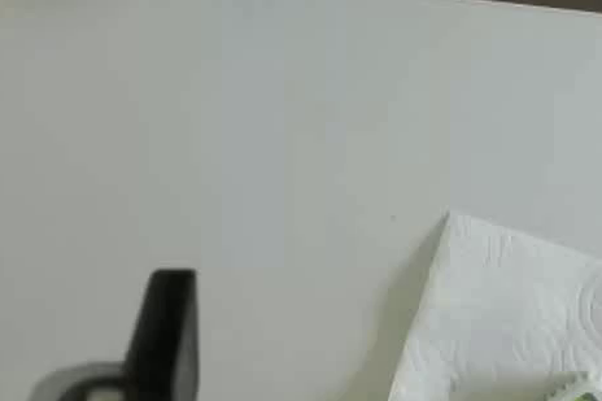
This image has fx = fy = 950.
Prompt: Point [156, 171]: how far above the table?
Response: 0.0 cm.

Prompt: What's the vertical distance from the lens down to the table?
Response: 51.5 cm.

